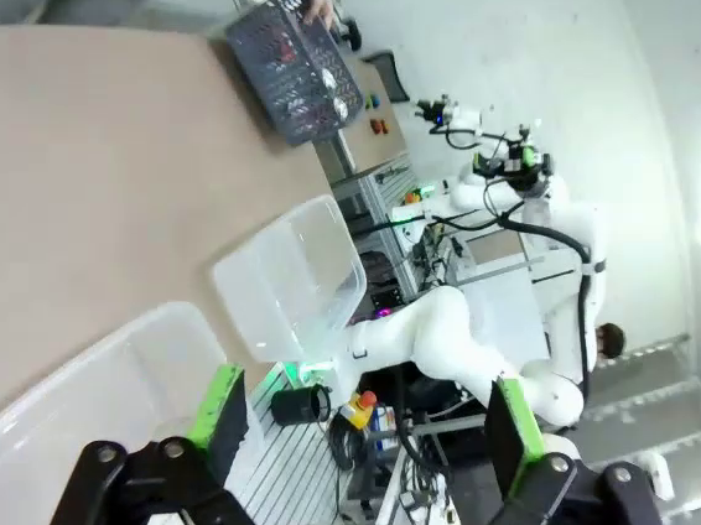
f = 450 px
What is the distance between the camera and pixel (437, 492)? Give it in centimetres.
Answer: 124.7 cm, roughly.
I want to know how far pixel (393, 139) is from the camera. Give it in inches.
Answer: I'd say 104.5 in.
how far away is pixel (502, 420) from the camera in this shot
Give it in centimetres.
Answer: That's 12.6 cm.
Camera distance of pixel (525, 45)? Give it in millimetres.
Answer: Somewhere near 3112 mm.
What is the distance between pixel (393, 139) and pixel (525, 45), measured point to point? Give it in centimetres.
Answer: My estimate is 157.6 cm.
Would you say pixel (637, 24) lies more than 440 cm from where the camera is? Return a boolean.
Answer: False
